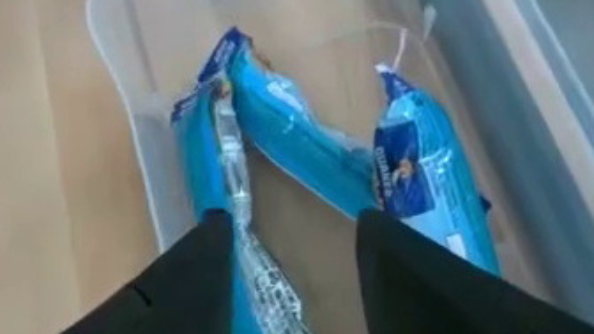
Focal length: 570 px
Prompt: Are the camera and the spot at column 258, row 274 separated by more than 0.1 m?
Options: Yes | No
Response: Yes

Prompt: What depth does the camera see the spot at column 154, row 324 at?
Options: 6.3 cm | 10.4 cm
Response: 6.3 cm

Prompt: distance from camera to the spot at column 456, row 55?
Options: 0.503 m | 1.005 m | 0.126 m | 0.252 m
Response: 0.252 m

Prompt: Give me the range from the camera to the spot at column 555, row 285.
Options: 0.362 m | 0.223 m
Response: 0.223 m

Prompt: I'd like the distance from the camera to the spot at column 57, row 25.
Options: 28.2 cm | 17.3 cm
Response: 28.2 cm

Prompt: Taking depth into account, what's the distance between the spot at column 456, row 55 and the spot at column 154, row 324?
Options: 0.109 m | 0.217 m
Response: 0.217 m

